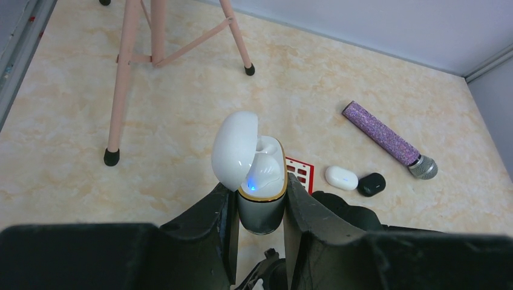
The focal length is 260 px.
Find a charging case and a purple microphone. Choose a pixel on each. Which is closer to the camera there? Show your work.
Charging case: at (248, 155), depth ~ 10.5 cm
Purple microphone: at (423, 167), depth ~ 54.4 cm
Comparison: 10.5 < 54.4
Closer to the camera: charging case
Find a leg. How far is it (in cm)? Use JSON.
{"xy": [127, 36], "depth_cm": 28.4}
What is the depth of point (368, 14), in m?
0.666
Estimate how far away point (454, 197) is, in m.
0.601
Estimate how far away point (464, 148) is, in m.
0.693
